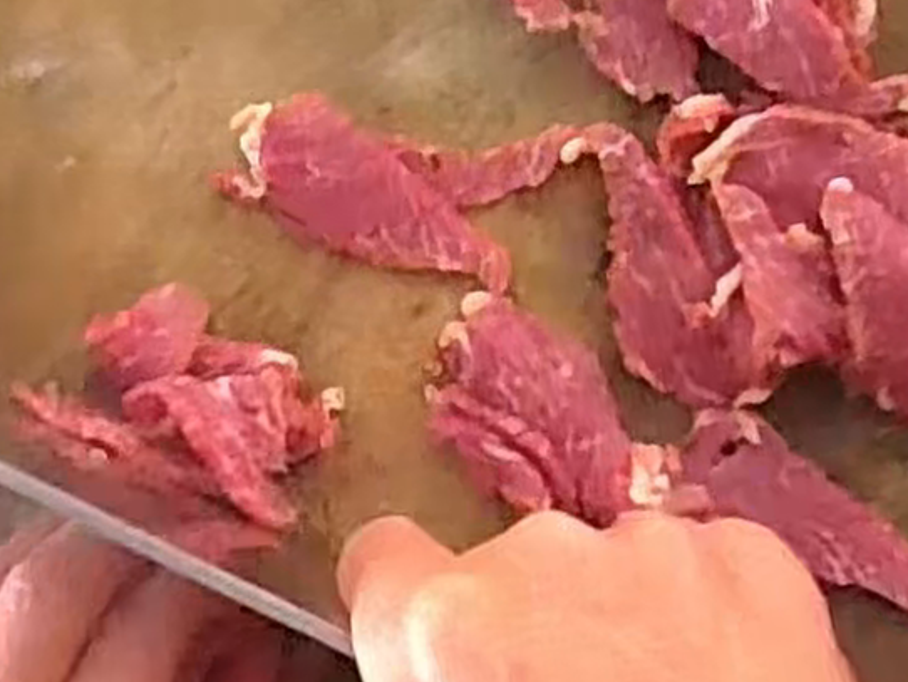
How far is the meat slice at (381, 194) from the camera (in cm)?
32.0
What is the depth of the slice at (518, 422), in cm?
31.3
